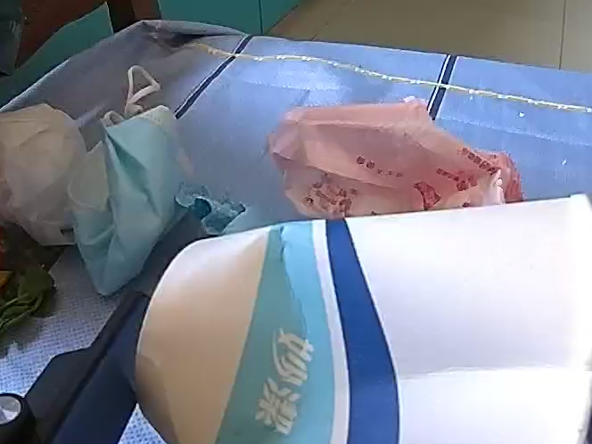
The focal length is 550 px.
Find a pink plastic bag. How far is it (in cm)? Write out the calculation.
Position in the image: (382, 168)
Endpoints: (277, 165), (483, 150)
Size in pixels = √((483 − 277)² + (165 − 150)²) = 207 px
Actual size ≈ 9.1 cm
Distance from the camera = focal length × actual size / size in pixels = 550 × 9.1 / 207 = 24.2 cm
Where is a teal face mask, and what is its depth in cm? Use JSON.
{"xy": [132, 185], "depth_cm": 22.9}
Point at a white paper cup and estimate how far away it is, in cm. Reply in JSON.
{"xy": [409, 373], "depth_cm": 9.3}
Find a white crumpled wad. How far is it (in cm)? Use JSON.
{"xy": [30, 168], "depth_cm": 23.1}
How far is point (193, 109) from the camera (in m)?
0.367
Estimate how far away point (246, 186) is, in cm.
30.4
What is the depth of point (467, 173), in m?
0.236
